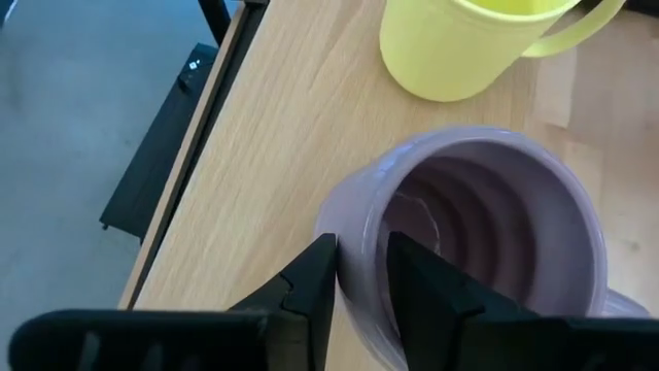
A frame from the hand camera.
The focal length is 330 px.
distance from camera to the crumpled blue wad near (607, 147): no crumpled blue wad in this image
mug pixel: (474, 232)
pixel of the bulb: can't see any bulb
